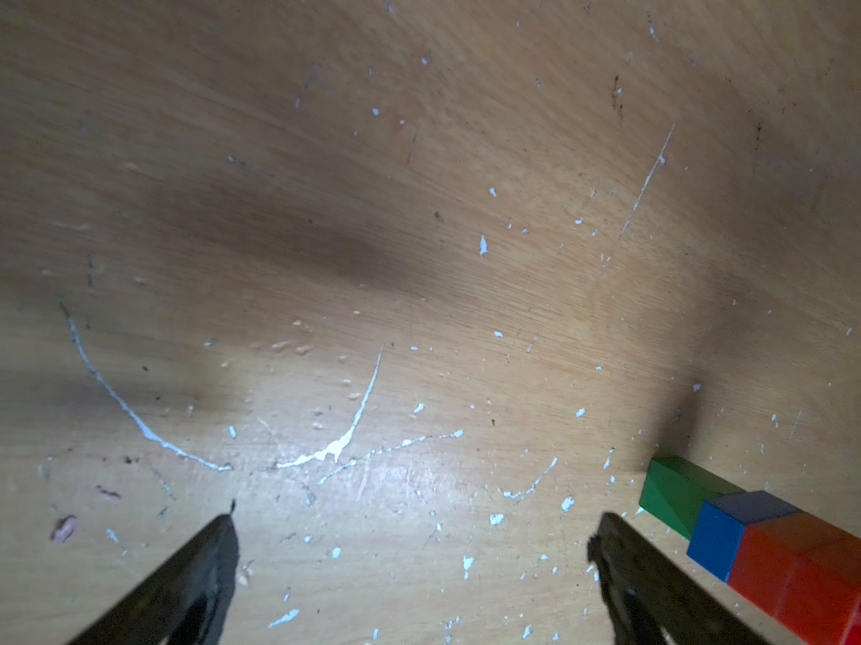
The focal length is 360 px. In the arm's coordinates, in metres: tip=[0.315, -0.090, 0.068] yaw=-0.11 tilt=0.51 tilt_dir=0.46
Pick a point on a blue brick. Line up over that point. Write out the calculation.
Blue brick: at (727, 514)
Spot straight below the gripper: (346, 431)
Offset right in the picture ≈ 0.182 m
Offset up in the picture ≈ -0.057 m
Picture right, in the arm's axes = (cos(yaw), sin(yaw)) = (cos(-0.11), sin(-0.11)) = (0.994, -0.110)
Picture up, in the arm's axes = (-sin(yaw), cos(yaw)) = (0.110, 0.994)
Move = offset right * picture right + offset up * picture up = 0.182 * (0.994, -0.110) + (-0.057) * (0.110, 0.994) = (0.175, -0.077) m
Target = tip + move = (0.315, -0.090) + (0.175, -0.077) = (0.490, -0.167) m
Length of the move = sqrt(0.175^2 + (-0.077)^2) = 0.191 m
Lined up already (within 0.02 m)? 0.191 >= 0.02, so no
